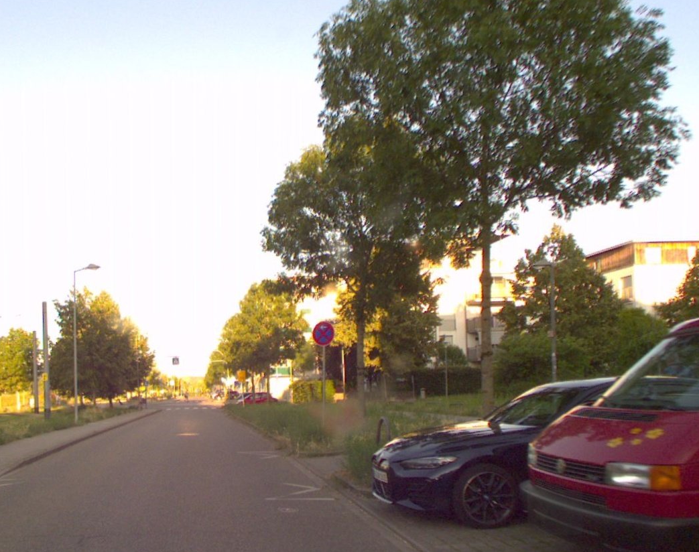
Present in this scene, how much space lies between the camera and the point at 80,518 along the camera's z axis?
702 centimetres

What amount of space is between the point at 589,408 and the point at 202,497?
510 centimetres

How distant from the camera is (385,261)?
60.0 feet

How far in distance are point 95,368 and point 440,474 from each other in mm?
39715

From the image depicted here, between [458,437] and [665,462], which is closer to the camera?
[665,462]

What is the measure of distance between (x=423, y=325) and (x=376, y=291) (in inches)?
1100

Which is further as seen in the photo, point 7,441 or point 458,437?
point 7,441

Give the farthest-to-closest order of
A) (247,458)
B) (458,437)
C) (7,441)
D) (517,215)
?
(7,441)
(247,458)
(517,215)
(458,437)

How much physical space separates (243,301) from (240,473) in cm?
3149

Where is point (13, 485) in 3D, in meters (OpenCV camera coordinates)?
(-5.62, 3.40, 9.68)

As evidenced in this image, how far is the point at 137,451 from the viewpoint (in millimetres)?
15327

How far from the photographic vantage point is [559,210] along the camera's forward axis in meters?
12.6

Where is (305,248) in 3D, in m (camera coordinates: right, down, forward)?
(-1.25, -0.72, 17.61)

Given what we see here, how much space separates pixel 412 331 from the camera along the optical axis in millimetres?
43476

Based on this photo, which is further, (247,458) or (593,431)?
(247,458)

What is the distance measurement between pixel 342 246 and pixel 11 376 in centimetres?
5084

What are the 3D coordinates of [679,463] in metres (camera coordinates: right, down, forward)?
(2.04, 1.21, 4.69)

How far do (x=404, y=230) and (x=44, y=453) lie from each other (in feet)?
32.4

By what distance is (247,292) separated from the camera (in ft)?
141

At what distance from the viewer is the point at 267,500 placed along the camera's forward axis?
8.49 m

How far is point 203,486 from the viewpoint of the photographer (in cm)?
964

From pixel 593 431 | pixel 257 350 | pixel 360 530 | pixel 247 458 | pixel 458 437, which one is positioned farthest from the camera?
pixel 257 350

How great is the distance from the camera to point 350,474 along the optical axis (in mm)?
9986
